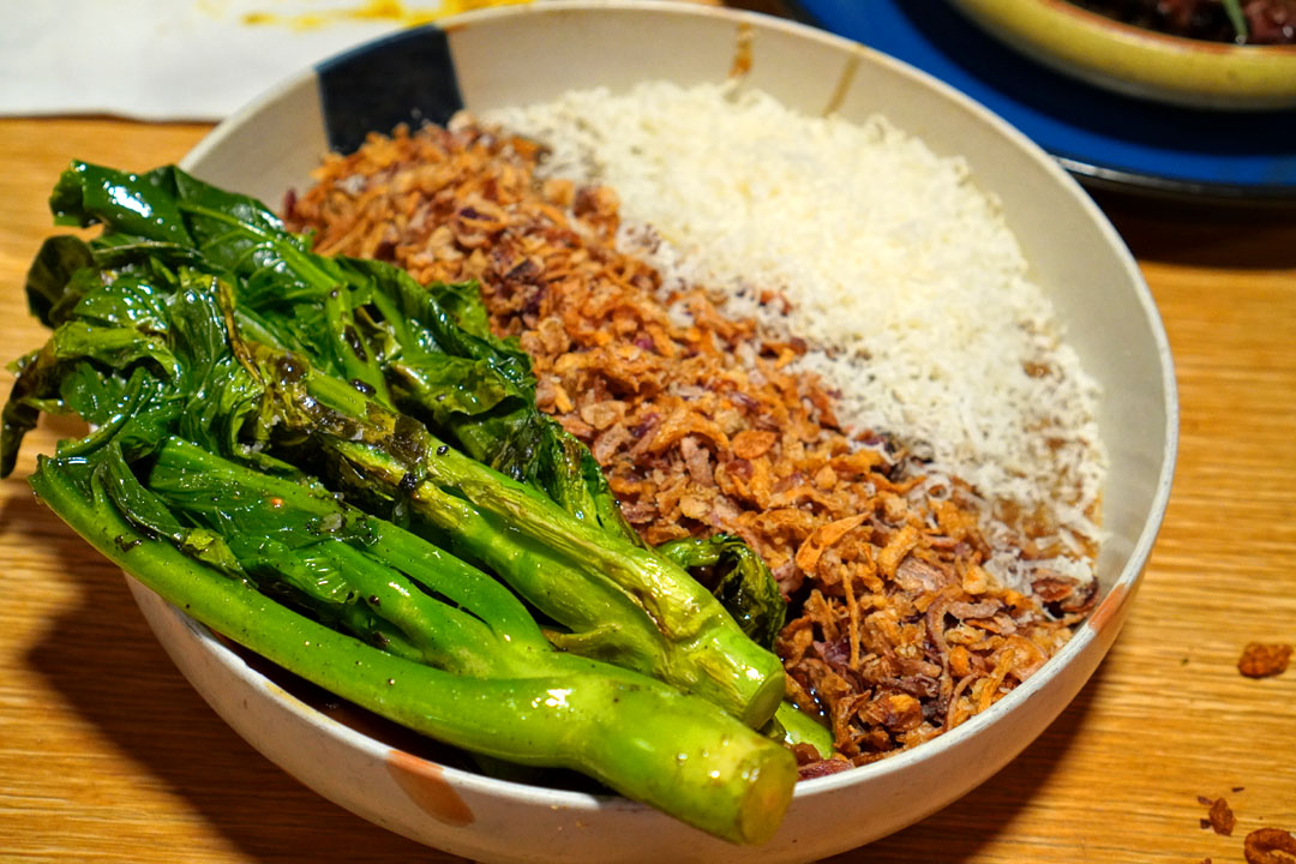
**Question:** What's the depth of the oily green vegetable @ (467, 705) in this frame?
**Answer:** 25.8cm.

